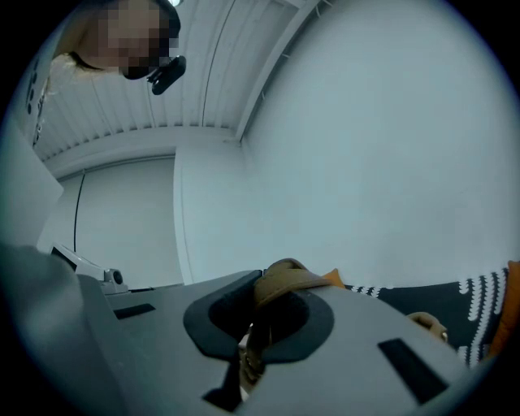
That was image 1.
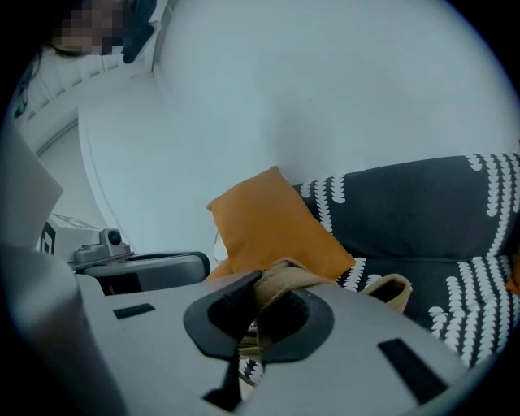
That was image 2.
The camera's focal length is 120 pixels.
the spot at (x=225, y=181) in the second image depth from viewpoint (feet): 3
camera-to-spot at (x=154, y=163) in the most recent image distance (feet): 3
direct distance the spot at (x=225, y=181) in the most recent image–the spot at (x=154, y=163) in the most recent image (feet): 3
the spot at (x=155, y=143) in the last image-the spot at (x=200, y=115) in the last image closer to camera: spot at (x=200, y=115) in the last image
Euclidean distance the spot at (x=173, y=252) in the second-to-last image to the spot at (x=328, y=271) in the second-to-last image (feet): 6
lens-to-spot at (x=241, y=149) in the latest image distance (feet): 2
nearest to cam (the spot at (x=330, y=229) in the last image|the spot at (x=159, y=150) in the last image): spot at (x=330, y=229) in the last image
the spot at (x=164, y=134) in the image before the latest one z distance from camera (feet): 5
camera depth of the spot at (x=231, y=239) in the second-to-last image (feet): 5
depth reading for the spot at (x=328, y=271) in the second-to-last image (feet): 3
